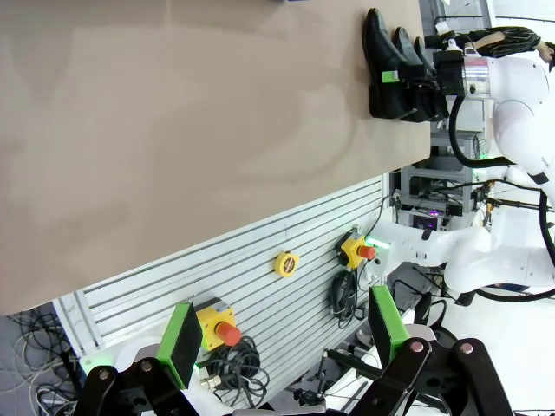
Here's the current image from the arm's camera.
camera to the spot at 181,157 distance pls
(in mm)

393 mm

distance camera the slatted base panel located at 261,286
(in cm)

73.4 cm

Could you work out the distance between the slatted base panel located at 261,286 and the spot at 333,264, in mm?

283 mm

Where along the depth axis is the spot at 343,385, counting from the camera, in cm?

87.7 cm

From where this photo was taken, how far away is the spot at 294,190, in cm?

55.4 cm

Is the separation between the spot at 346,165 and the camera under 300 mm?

no

